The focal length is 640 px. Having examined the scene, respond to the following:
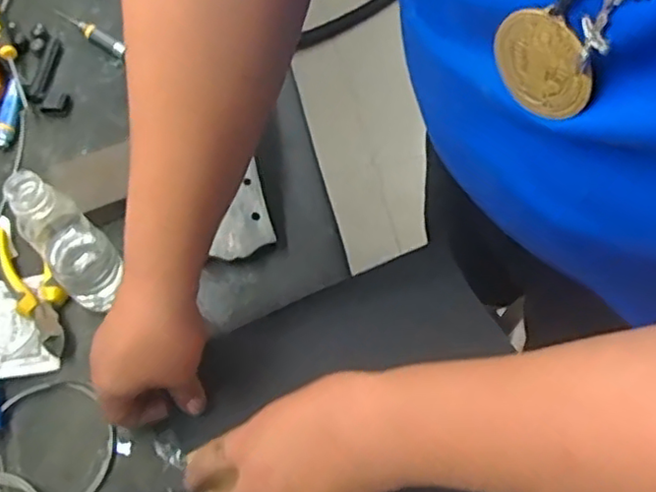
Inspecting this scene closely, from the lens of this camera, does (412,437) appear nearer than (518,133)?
No

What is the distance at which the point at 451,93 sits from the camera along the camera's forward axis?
0.34 meters

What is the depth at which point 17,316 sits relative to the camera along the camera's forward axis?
0.57 m

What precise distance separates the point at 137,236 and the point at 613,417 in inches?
11.45

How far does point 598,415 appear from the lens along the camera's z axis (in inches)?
11.19

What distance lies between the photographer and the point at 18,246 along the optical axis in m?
0.61

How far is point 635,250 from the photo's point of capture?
0.27 m

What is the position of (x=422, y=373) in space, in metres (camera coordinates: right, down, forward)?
(0.055, 0.074, 0.373)

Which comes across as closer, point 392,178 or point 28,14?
point 28,14

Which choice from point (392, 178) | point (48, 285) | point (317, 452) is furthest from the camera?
point (392, 178)

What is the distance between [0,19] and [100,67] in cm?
14.0

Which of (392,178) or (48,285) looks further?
(392,178)

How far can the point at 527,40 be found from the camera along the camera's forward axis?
0.24 metres

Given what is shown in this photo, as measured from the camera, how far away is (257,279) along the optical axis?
59.3 centimetres

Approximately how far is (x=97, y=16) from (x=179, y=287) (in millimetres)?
509

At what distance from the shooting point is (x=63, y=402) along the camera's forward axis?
1.762 feet

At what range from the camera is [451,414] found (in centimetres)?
33.6

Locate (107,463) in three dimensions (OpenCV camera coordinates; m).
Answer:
(-0.176, 0.174, 0.505)

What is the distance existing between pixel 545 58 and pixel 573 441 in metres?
0.16

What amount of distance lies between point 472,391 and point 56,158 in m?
0.52

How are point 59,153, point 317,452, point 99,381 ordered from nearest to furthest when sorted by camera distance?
point 317,452, point 99,381, point 59,153

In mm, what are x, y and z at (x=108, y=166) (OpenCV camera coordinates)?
(-219, -79, 632)

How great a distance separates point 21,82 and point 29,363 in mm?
344
